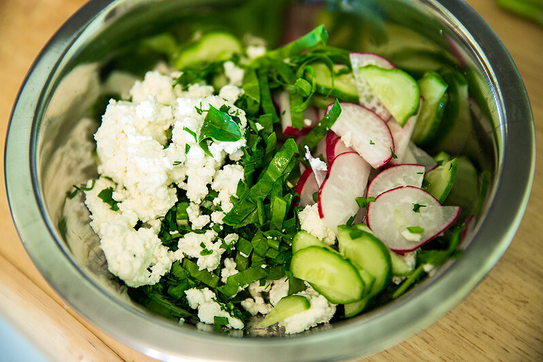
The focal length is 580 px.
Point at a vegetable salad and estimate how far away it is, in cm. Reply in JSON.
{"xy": [278, 182], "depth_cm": 26.3}
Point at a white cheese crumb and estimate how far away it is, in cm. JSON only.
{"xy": [209, 308], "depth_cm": 24.7}
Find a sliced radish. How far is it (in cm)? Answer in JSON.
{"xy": [408, 218], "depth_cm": 24.7}
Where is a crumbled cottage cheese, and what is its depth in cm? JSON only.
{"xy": [159, 172], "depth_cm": 25.1}
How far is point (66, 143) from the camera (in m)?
0.276
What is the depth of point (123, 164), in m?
0.263
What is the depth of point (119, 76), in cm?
30.4
